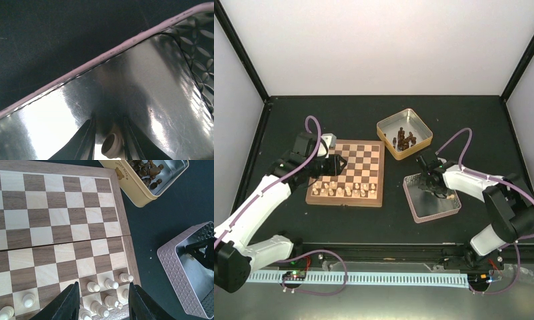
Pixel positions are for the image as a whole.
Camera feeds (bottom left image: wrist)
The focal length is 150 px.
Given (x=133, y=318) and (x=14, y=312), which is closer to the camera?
(x=133, y=318)

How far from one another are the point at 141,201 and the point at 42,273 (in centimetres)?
24.3

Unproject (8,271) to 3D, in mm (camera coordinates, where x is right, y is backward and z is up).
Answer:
(-133, -197, -42)

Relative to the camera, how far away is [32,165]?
24.0cm

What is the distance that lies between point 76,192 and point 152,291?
0.252 metres

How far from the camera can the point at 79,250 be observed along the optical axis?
245mm

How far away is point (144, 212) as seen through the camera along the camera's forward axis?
1.165ft

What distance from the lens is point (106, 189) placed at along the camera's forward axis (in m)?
0.292

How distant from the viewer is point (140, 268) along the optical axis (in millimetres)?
320

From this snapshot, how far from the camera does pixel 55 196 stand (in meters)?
0.246

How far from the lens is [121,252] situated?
27.8 cm

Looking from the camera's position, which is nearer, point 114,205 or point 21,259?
point 21,259

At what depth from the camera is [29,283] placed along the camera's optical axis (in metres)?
0.206

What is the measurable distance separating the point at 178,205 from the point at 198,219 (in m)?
0.081

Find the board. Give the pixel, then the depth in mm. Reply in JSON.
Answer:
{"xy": [57, 224], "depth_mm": 238}

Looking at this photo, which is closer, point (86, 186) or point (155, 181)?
point (86, 186)

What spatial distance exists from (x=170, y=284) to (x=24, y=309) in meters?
0.298

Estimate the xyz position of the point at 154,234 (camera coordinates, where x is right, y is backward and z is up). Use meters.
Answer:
(0.112, -0.356, 0.013)
